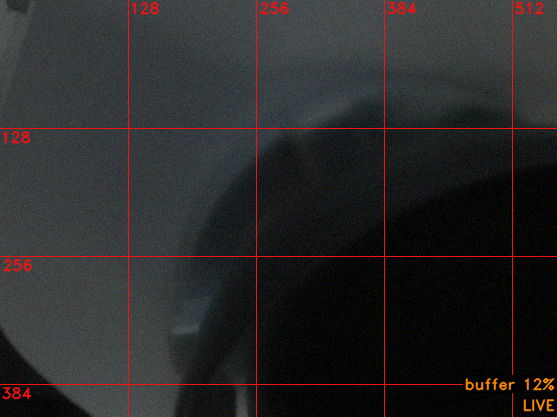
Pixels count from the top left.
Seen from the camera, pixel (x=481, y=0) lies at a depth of 26.4 cm.
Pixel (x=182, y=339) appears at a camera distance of 26.6 cm.
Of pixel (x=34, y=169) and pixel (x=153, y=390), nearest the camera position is pixel (x=34, y=169).
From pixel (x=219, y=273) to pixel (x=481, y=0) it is 10.9 cm.
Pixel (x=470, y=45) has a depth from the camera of 27.0 cm.
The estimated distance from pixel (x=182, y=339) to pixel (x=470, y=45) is 12.0 cm.
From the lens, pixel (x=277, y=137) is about 25.8 cm away.
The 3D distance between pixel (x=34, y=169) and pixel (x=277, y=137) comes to 6.7 cm.
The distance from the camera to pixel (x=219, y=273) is 27.5 cm.
